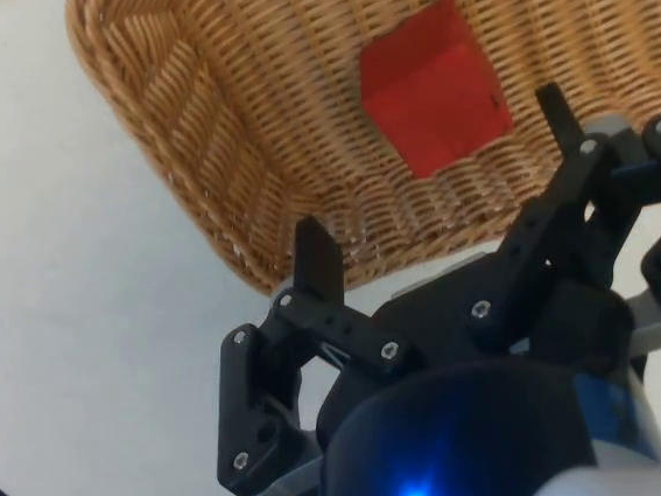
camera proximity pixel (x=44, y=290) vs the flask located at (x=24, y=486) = not visible
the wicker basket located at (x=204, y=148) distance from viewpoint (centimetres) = 35
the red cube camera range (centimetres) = 31
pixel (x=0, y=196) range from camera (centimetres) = 42
